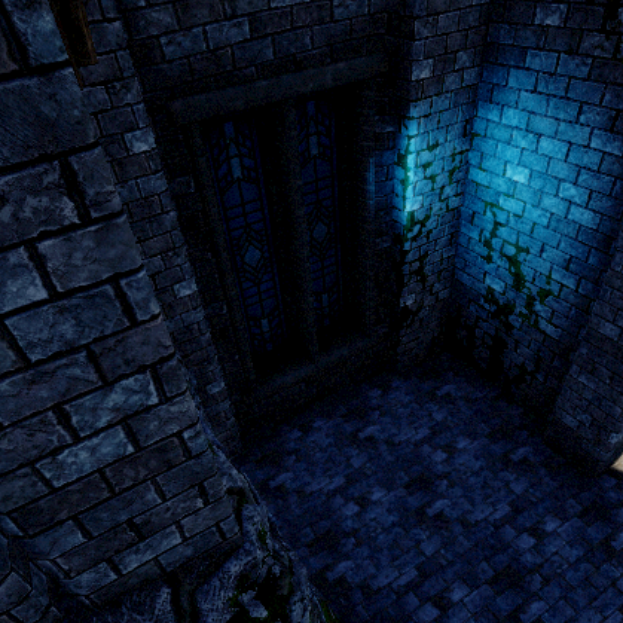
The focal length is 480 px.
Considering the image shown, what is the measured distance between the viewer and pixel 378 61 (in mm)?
5200

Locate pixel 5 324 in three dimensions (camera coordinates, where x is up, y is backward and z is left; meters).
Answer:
(-0.05, -1.38, 0.89)

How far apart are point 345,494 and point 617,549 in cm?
323

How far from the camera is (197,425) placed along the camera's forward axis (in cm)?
196

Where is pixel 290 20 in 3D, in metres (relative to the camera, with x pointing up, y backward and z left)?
(2.64, -4.68, 0.19)

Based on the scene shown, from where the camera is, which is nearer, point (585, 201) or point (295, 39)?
point (295, 39)

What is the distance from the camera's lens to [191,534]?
229 centimetres

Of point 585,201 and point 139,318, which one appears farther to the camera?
point 585,201

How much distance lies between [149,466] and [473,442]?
574 cm

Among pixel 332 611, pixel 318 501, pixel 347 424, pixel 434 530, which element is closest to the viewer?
pixel 332 611

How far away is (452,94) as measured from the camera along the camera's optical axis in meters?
5.71

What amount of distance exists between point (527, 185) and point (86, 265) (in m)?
5.61

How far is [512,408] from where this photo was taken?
712cm

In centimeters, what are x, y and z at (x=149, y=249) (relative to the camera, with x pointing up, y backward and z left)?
(57, -467, 156)

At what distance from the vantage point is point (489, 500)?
5911 mm

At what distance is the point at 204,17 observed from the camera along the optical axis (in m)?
4.30

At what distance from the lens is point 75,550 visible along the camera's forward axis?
1935 mm

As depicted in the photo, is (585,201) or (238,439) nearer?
(585,201)

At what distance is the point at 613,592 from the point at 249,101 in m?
6.34

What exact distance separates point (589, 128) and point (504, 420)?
3949 mm

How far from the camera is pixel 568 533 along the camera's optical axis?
18.0 ft

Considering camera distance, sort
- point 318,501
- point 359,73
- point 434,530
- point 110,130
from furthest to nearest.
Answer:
point 318,501 → point 434,530 → point 359,73 → point 110,130

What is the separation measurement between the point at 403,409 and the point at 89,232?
21.2ft
